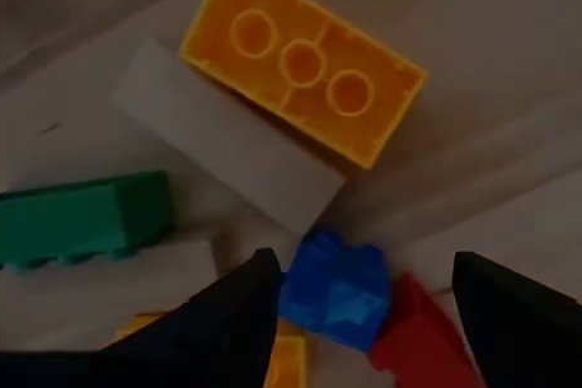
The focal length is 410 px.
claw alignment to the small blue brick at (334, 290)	1 cm left; 1 cm down
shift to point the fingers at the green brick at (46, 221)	10 cm left; 1 cm up
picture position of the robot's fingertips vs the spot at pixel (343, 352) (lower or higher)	Higher
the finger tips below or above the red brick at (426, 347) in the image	Above
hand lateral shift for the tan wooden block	4 cm left
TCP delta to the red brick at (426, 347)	2 cm right; 3 cm down; 0 cm forward
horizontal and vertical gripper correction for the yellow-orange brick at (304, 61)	2 cm left; 5 cm up
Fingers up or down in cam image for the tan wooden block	Up
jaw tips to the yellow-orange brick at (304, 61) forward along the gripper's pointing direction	3 cm
